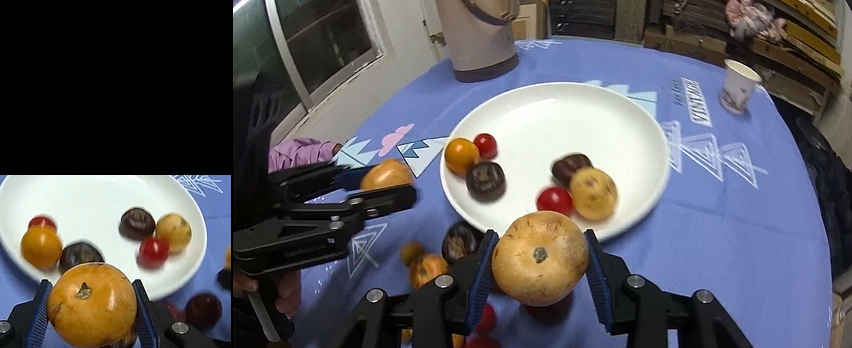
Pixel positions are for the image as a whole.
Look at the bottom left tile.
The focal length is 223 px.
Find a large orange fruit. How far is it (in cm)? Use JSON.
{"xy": [92, 304], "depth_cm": 9.4}
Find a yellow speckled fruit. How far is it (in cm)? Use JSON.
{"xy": [173, 232], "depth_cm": 22.7}
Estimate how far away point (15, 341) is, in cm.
7.2
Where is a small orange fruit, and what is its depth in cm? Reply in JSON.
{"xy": [41, 247], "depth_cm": 18.7}
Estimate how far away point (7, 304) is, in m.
0.193
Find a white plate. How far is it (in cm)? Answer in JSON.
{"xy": [91, 186], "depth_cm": 32.3}
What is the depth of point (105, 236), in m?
0.263
